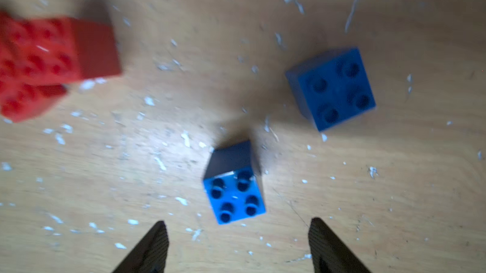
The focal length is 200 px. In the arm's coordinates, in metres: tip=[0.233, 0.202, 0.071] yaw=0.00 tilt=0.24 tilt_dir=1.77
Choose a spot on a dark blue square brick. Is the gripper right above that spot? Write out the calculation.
Dark blue square brick: at (232, 185)
Spot straight below the gripper: (236, 194)
Offset right in the picture ≈ -0.002 m
Offset up in the picture ≈ 0.006 m
Picture right, in the arm's axes = (cos(yaw), sin(yaw)) = (cos(0.00), sin(0.00)) = (1.000, 0.000)
Picture up, in the arm's axes = (-sin(yaw), cos(yaw)) = (0.000, 1.000)
Move = offset right × picture right + offset up × picture up = -0.002 × (1.000, 0.000) + 0.006 × (0.000, 1.000) = (-0.002, 0.006) m
Target = tip + move = (0.233, 0.202) + (-0.002, 0.006) = (0.231, 0.208) m
Length of the move = √((-0.002)² + 0.006²) = 0.006 m
Lined up (within 0.02 m)? 0.006 < 0.02, so yes
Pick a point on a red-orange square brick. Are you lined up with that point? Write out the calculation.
Red-orange square brick: at (66, 48)
Spot straight below the gripper: (236, 194)
Offset right in the picture ≈ -0.090 m
Offset up in the picture ≈ 0.078 m
Picture right, in the arm's axes = (cos(yaw), sin(yaw)) = (cos(0.00), sin(0.00)) = (1.000, 0.000)
Picture up, in the arm's axes = (-sin(yaw), cos(yaw)) = (0.000, 1.000)
Move = offset right × picture right + offset up × picture up = -0.090 × (1.000, 0.000) + 0.078 × (0.000, 1.000) = (-0.090, 0.078) m
Target = tip + move = (0.233, 0.202) + (-0.090, 0.078) = (0.143, 0.280) m
Length of the move = √((-0.090)² + 0.078²) = 0.119 m
Lined up (within 0.02 m)? 0.119 ≥ 0.02, so no
